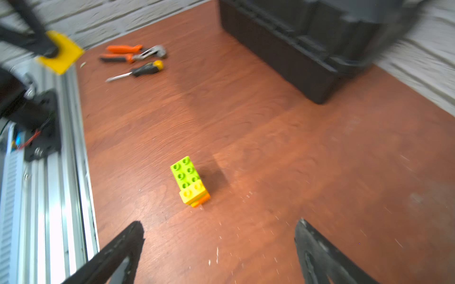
In the gripper's forward direction, the gap from the tips to the lime-green brick at 185,175 measures 0.132 m.
I need to move sideways to line up with the lime-green brick at 185,175, and the move is 0.054 m to the left.
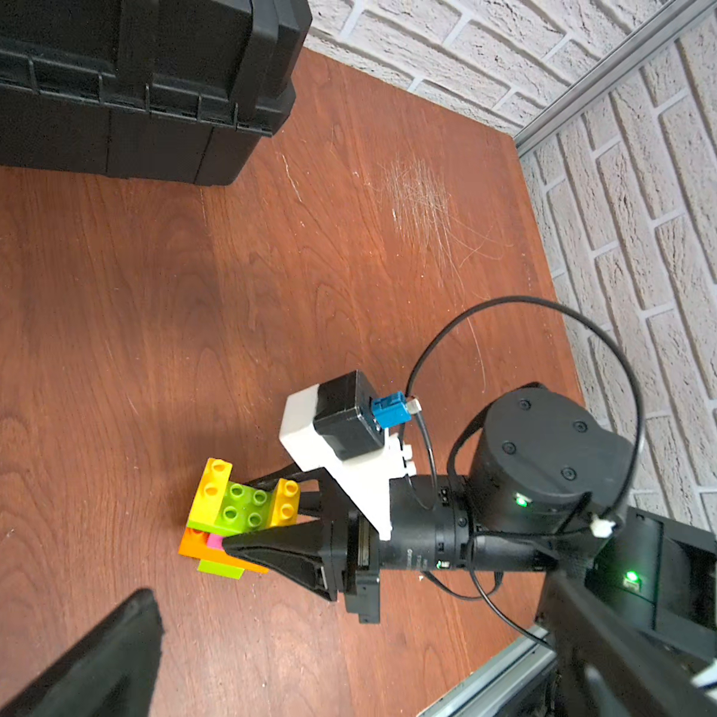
In the gripper's forward direction, the gap from the tips to the lime-green studded brick at 246,506 measures 0.156 m.
I need to move sideways to line up with the lime-green studded brick at 246,506, and the move is 0.082 m to the left.
